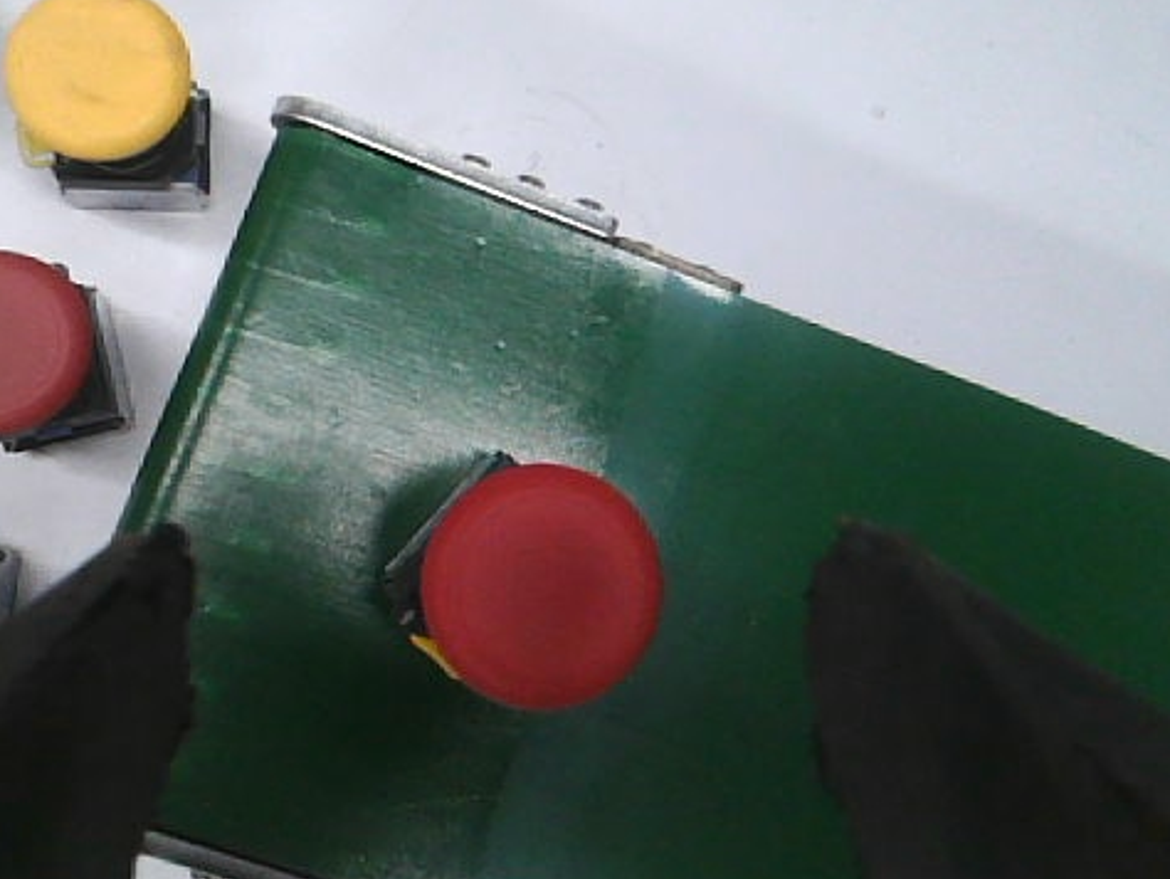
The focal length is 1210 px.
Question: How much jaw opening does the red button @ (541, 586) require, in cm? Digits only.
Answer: 3.9

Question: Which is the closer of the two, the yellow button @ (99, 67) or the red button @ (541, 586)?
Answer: red button

